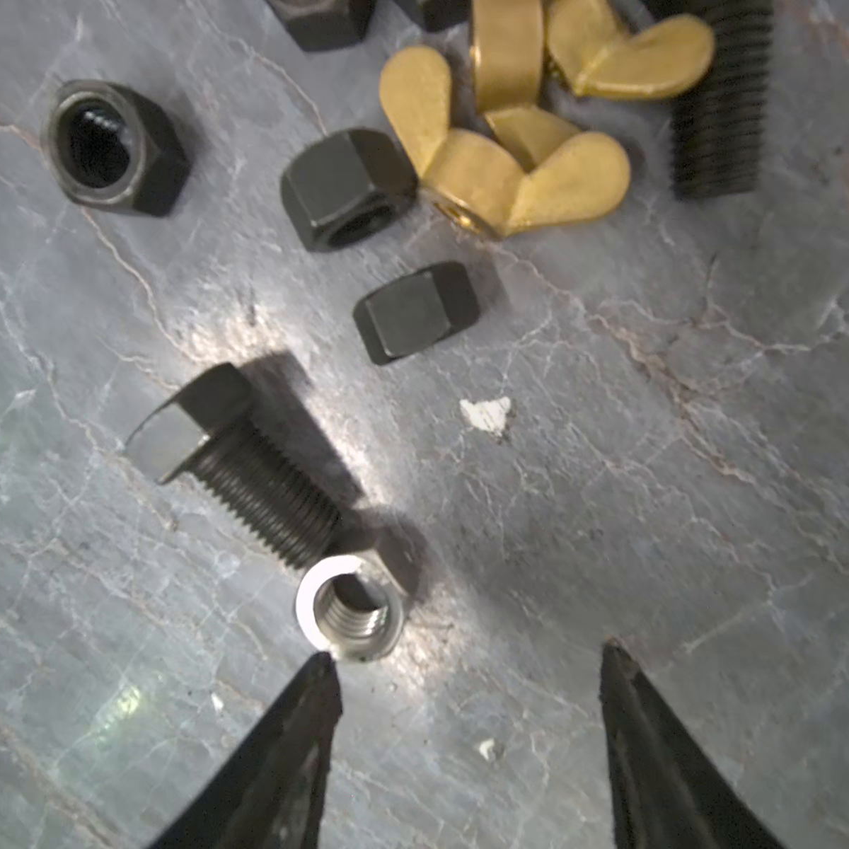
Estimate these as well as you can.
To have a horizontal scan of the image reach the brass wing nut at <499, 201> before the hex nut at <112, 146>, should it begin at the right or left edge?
Right.
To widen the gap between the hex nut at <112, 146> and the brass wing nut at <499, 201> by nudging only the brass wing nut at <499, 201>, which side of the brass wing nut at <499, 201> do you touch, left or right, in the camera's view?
Left.
